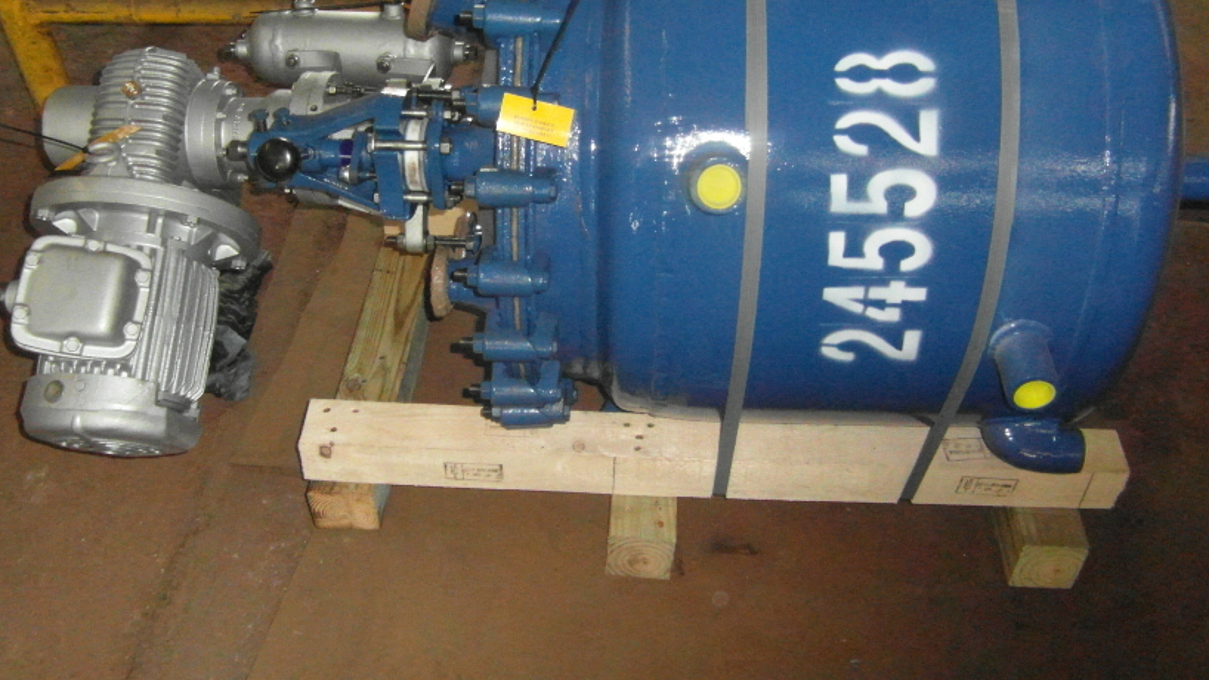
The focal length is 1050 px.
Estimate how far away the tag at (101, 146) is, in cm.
133.0
